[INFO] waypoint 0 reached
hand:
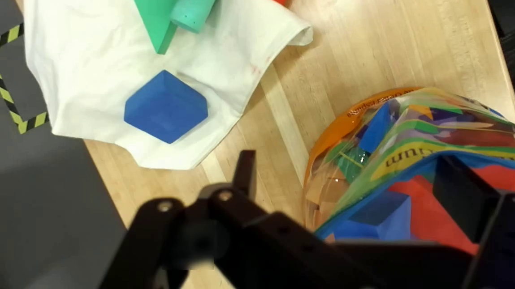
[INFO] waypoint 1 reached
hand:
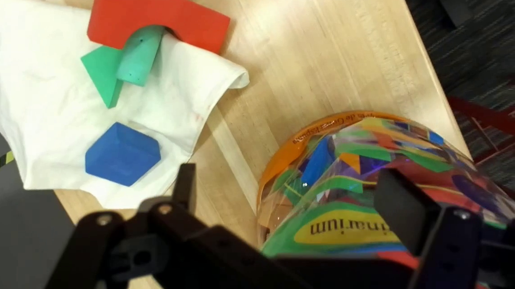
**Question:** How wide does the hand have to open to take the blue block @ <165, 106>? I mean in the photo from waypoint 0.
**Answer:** 3.2 in

